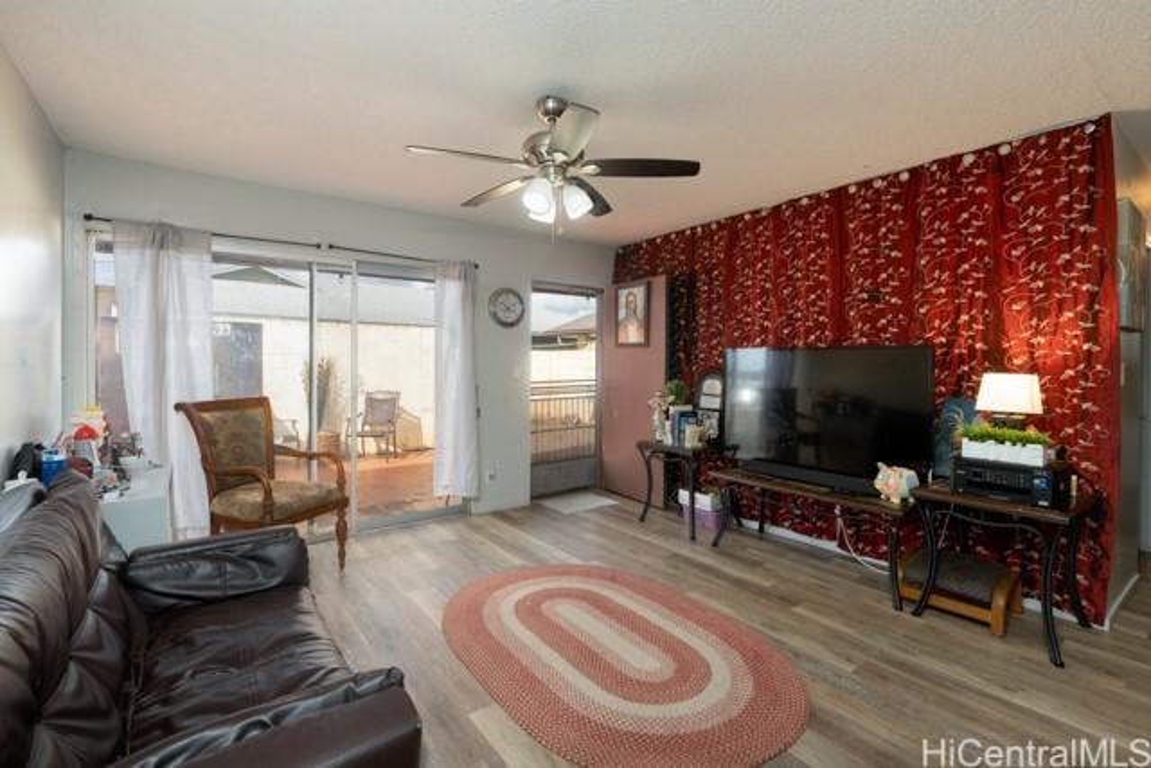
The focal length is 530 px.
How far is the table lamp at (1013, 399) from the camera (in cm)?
254.7
